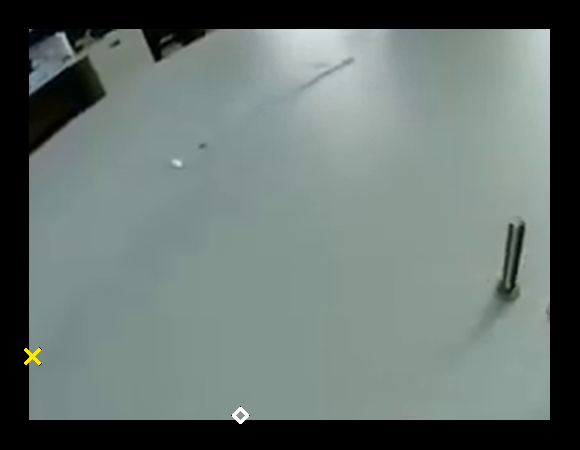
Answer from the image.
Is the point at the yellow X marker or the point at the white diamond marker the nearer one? The point at the white diamond marker
